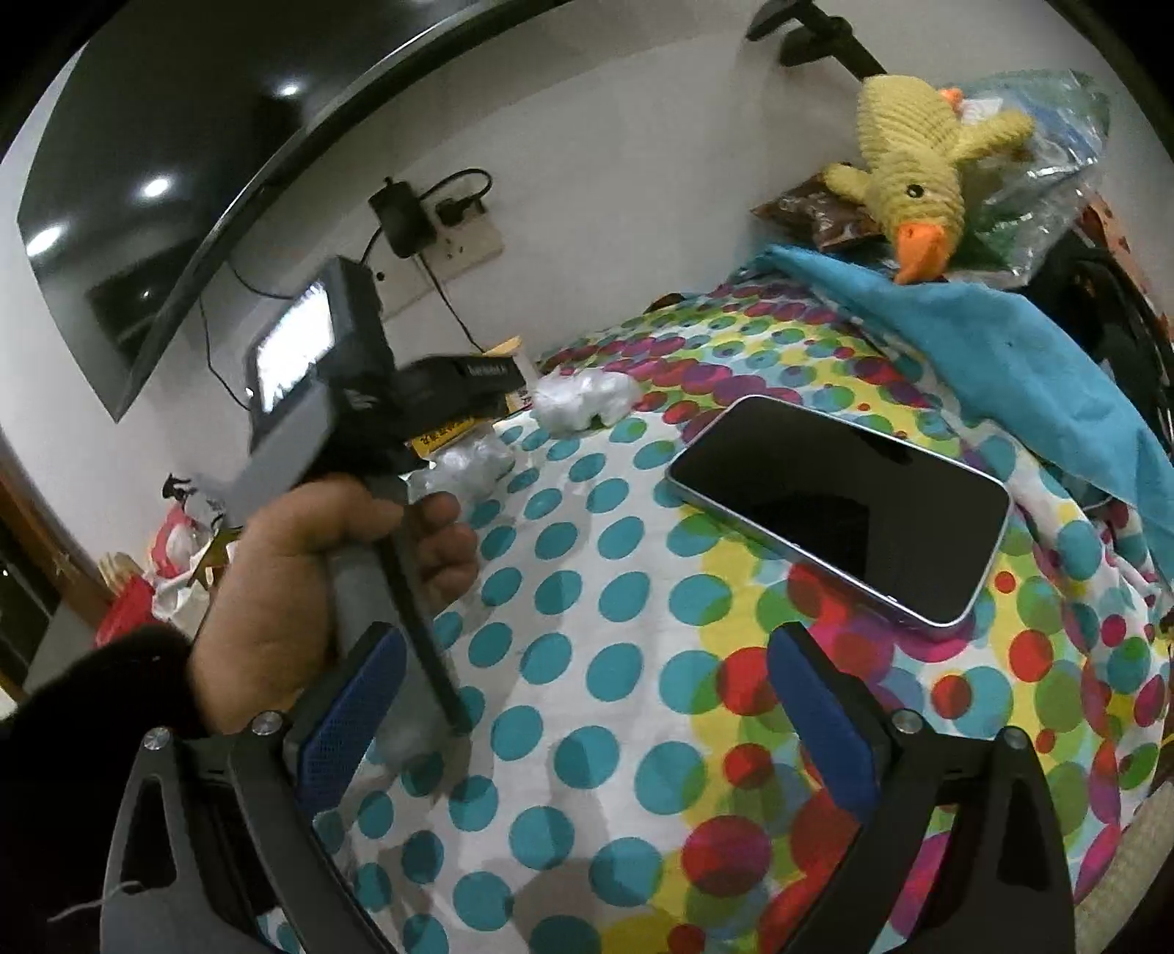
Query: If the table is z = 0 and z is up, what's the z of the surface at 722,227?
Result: 2.2 in
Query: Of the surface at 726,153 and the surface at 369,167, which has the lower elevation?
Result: the surface at 726,153
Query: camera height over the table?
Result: 5.7 in
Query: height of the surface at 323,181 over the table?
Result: 11.7 in
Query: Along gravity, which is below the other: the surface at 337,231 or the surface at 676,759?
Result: the surface at 676,759
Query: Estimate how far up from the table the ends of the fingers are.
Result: 1.7 in
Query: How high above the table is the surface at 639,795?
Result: 0.0 in
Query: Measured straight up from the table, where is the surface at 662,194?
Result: 4.1 in
